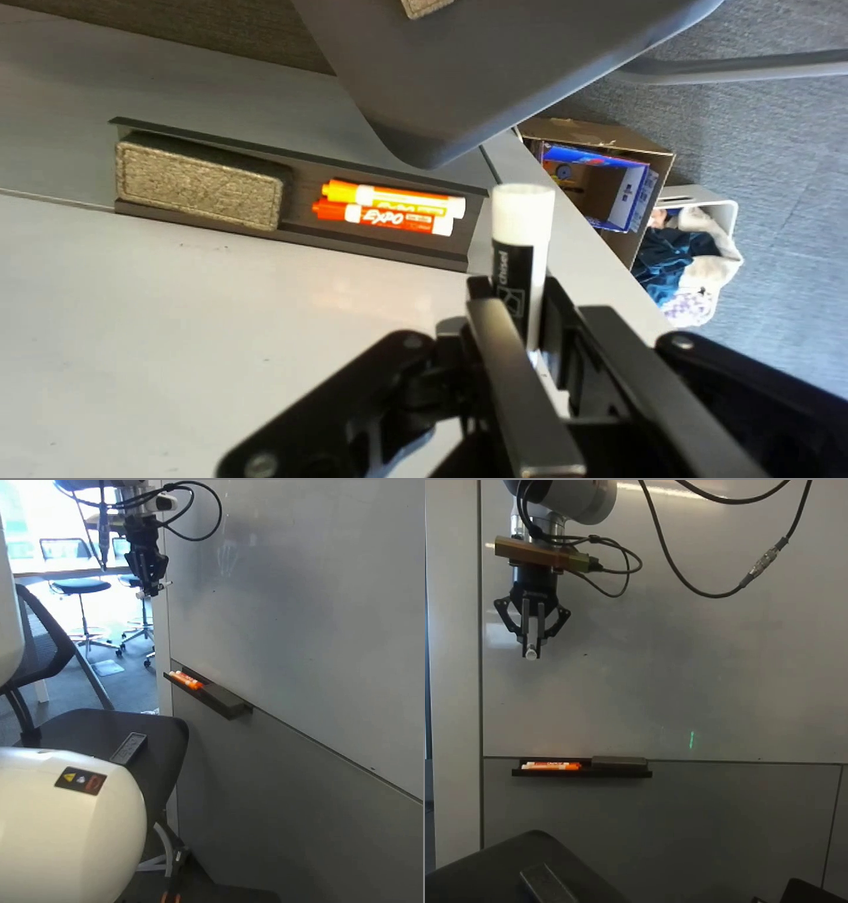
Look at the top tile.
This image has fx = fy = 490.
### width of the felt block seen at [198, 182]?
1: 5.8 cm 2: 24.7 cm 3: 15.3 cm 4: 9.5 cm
1

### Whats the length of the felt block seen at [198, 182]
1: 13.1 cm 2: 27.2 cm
1

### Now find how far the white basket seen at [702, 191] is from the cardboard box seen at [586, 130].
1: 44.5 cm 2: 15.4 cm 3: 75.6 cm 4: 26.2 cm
1

